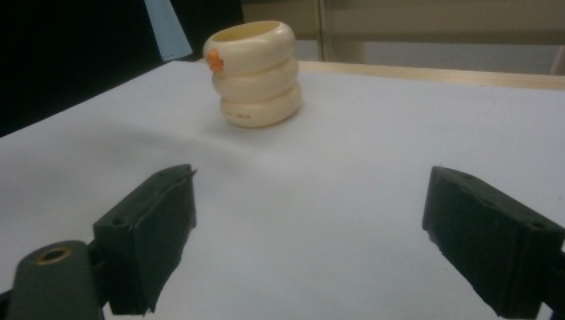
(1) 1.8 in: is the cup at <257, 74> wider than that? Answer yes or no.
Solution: Yes.
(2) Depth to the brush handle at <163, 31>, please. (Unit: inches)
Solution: About 10.9 in.
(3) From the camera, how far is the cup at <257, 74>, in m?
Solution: I'd say 0.304 m.
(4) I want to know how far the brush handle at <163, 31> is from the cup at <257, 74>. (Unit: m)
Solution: Approximately 0.098 m.
